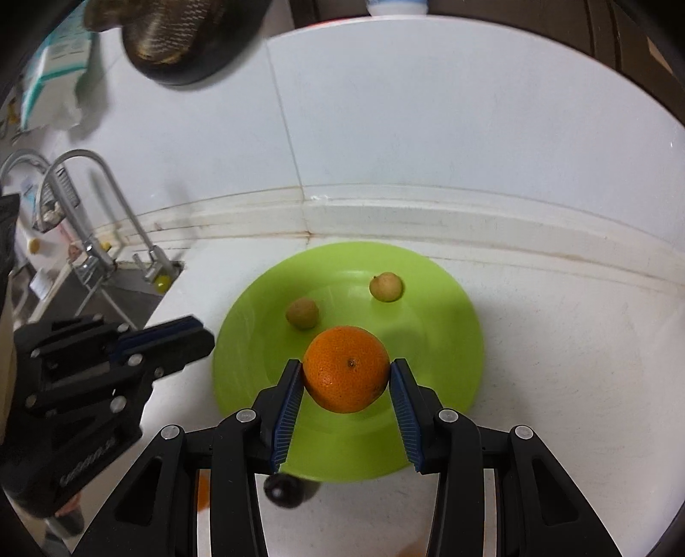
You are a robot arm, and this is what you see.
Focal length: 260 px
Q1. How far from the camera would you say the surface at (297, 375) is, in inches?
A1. 4.2 inches.

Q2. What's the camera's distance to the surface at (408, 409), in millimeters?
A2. 82 millimeters.

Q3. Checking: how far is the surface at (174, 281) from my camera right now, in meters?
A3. 0.323 meters.

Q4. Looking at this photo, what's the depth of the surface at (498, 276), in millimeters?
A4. 240 millimeters.

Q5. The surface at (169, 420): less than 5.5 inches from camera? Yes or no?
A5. No.

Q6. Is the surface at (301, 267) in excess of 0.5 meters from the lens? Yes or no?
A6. No.

